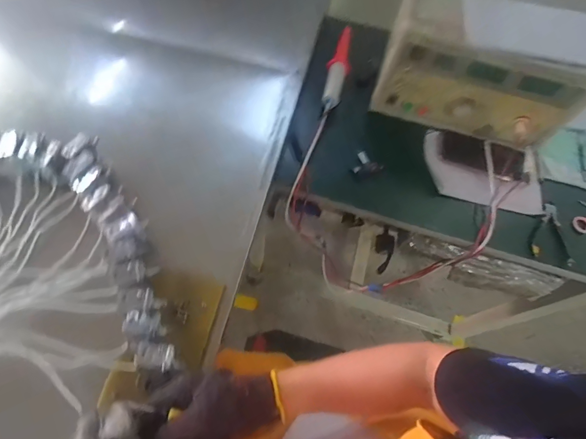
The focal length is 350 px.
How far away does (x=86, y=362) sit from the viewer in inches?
16.25

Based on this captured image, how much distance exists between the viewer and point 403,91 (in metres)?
0.66

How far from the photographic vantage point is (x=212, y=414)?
0.33m

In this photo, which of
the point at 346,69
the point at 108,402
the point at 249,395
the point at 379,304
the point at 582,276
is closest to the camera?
the point at 249,395

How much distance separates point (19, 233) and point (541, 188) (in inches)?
34.98

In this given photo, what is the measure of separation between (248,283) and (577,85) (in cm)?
104.6

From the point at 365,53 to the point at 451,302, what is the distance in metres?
1.00

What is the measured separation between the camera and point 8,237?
46.4 centimetres

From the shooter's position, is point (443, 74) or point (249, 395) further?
point (443, 74)

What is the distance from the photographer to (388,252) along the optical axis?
2.546ft

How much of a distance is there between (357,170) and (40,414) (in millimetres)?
655

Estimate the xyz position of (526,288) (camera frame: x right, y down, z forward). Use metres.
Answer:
(0.461, 0.138, 0.718)

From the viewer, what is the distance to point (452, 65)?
1.966ft

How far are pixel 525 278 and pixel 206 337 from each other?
24.72 inches

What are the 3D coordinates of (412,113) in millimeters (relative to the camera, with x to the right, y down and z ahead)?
(231, -207, 694)

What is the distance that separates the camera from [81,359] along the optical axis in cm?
41.2

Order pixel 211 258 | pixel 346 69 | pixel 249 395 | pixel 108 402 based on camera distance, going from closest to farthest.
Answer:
1. pixel 249 395
2. pixel 108 402
3. pixel 346 69
4. pixel 211 258

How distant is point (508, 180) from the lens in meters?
0.67

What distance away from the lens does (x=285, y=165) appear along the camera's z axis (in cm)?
66.5

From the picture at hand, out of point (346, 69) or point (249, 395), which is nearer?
point (249, 395)

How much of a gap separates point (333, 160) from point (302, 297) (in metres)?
0.75

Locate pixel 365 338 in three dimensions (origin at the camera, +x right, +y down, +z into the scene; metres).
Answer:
(0.264, 0.442, 1.303)

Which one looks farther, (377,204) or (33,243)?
(377,204)
